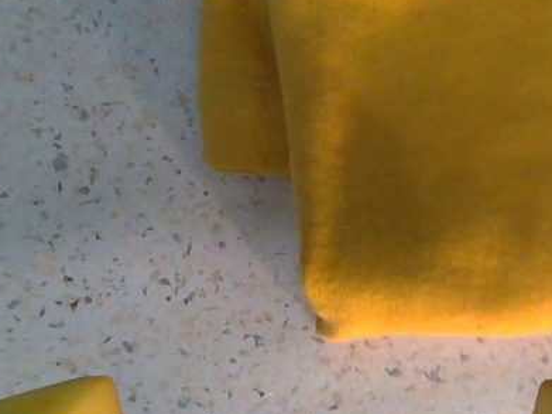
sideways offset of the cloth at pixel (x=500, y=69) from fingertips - 44 millimeters to the right
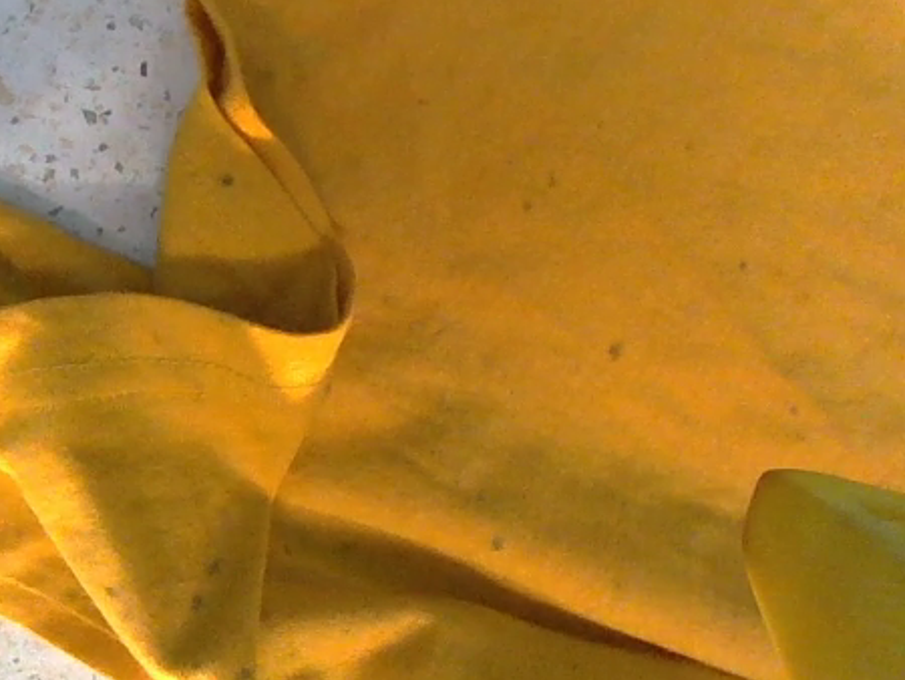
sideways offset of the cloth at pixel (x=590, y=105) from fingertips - 55 millimeters to the right
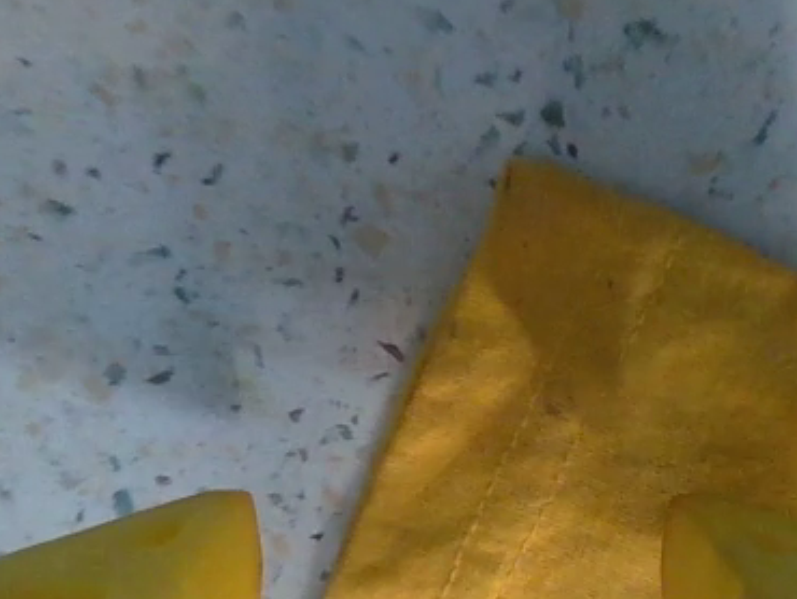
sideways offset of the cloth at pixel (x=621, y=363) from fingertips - 18 millimeters to the right
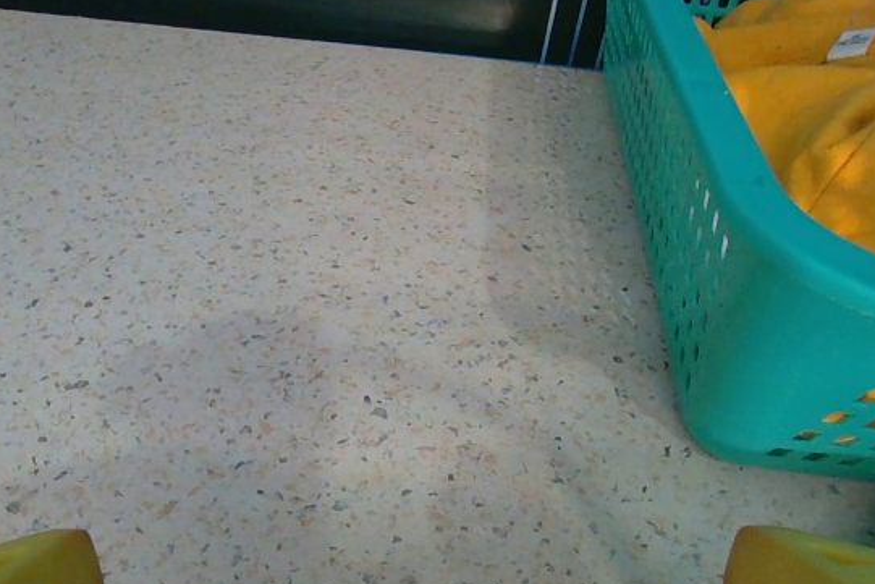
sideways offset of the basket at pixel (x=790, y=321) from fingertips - 84 millimeters to the right
